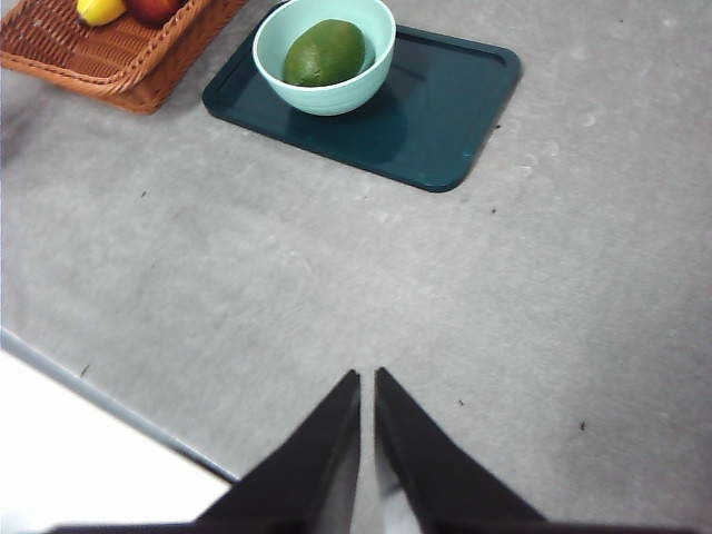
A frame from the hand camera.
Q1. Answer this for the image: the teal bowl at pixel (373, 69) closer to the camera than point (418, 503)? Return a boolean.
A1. False

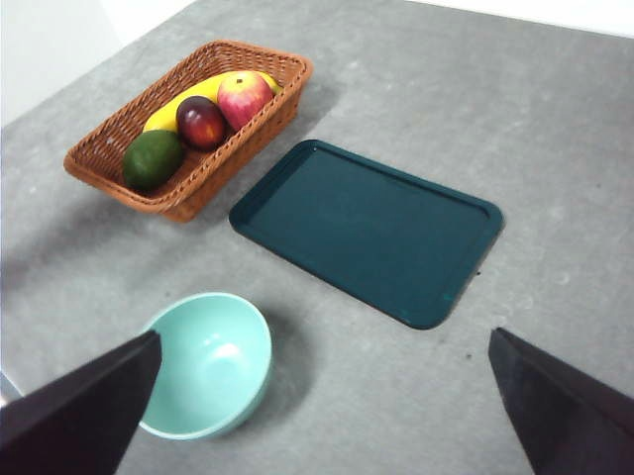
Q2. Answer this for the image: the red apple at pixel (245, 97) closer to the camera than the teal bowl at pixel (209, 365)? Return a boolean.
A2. False

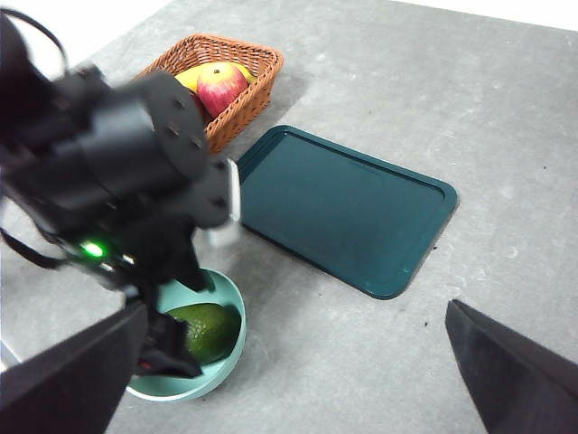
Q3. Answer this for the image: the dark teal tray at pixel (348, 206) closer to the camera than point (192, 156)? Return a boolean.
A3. False

